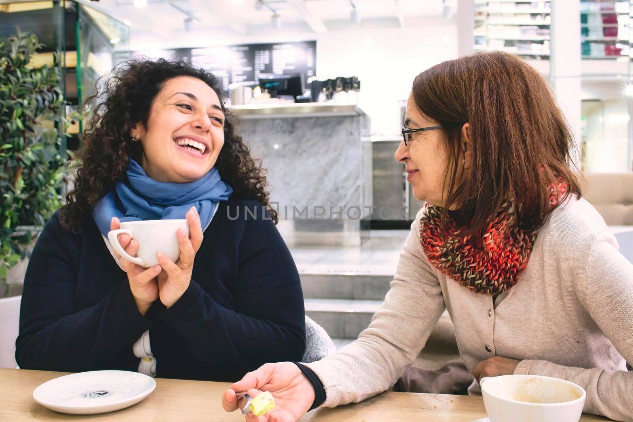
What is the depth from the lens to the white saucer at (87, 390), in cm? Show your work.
Opposite edges: (32, 396), (156, 386)
Actual size across the line of sight ≈ 20.4 cm
Apparent size = √((156 - 32)² + (396 - 386)²) = 124 px
Focal length ≈ 530 px
Depth = focal length × actual size / apparent size = 530 × 20.4 / 124 = 87.2 cm
